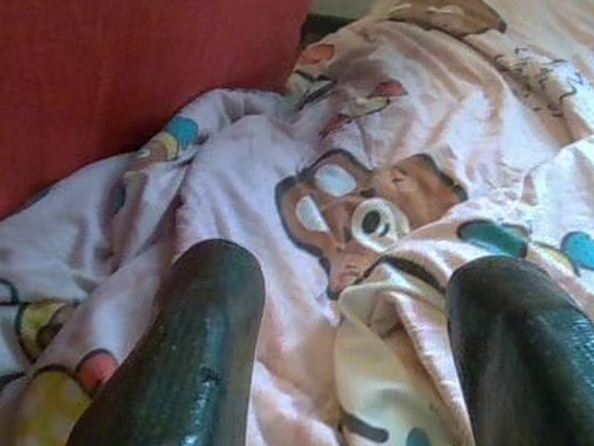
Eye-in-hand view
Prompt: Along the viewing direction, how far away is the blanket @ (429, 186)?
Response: Roughly 0.566 meters

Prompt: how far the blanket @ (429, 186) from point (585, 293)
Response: Roughly 0.194 meters

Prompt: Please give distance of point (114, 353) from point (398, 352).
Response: Roughly 0.176 meters

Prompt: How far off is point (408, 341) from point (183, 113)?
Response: Roughly 0.308 meters

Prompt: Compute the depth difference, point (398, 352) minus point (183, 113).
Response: Roughly -0.178 meters

